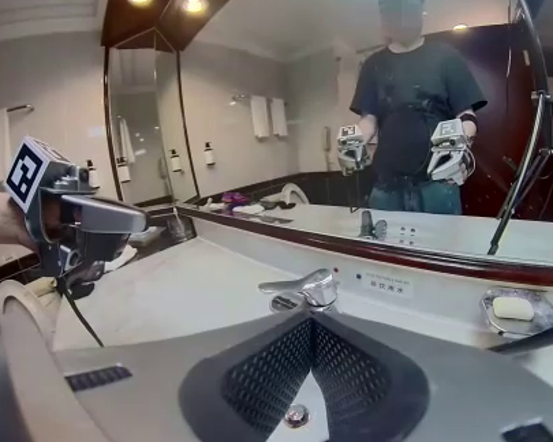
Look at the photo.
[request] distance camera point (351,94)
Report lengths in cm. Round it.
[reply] That's 170 cm.
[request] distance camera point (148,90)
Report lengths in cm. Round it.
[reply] That's 125 cm.
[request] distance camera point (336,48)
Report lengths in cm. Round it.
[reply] That's 146 cm.
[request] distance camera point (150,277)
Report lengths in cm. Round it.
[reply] That's 64 cm.
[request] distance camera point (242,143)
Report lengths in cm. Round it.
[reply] That's 168 cm.
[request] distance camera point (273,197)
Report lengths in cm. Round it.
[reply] That's 180 cm.
